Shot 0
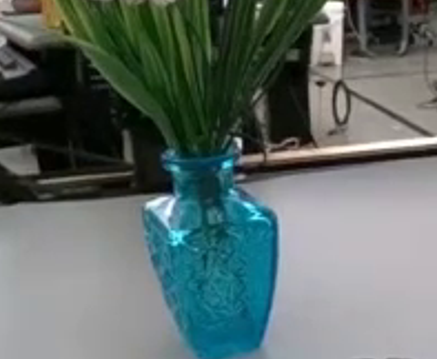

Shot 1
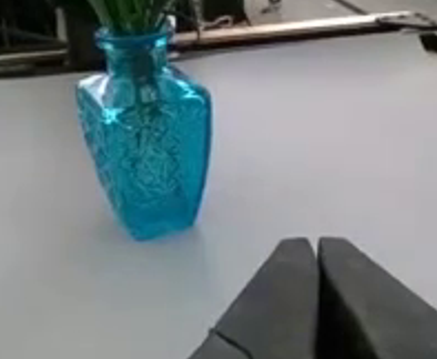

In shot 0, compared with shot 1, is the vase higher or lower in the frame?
Lower.
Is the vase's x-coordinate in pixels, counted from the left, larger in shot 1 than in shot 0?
No.
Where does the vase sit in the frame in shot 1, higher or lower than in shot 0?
Higher.
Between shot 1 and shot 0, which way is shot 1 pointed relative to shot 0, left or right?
Right.
